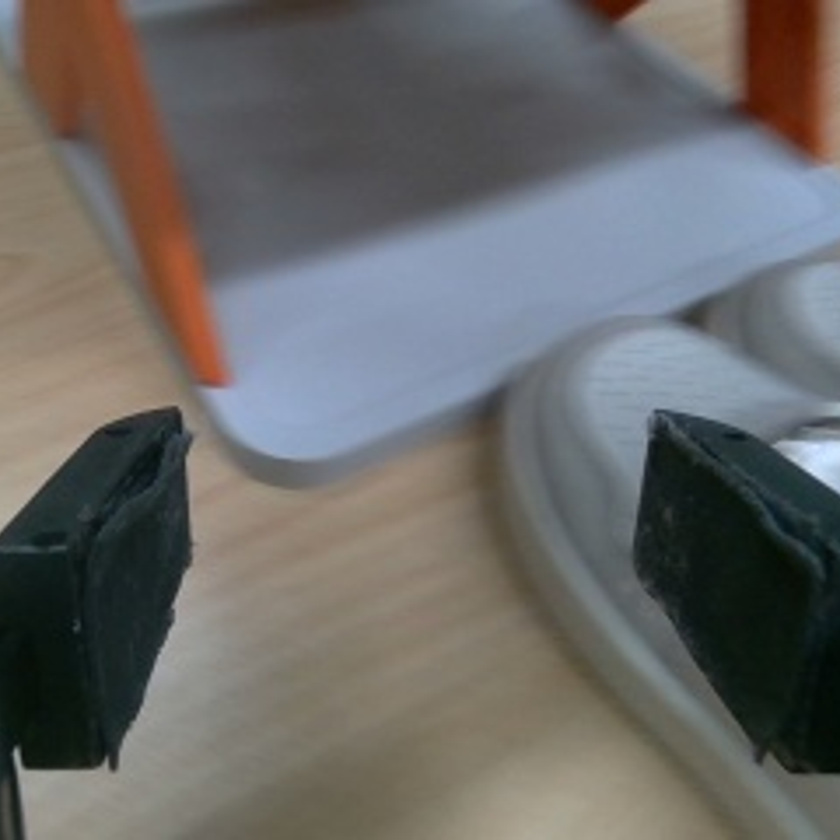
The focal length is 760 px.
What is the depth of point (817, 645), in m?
0.07
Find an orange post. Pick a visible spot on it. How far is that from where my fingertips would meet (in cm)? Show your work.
Where the fingertips would meet: pixel (408, 470), depth: about 11.4 cm
Orange post: pixel (782, 89), depth: about 27.0 cm
Forward = object depth - fingertip depth = 27.0 - 11.4 = 15.6 cm
Right of the fingertips: about 14.8 cm
Down from the fingertips: about -12.6 cm
Straight-line distance = sqrt(forward^2 + right^2 + down^2) = sqrt(15.6^2 + 14.8^2 + (-12.6)^2) = 24.9 cm
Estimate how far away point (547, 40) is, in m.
0.31
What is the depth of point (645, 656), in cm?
14.8
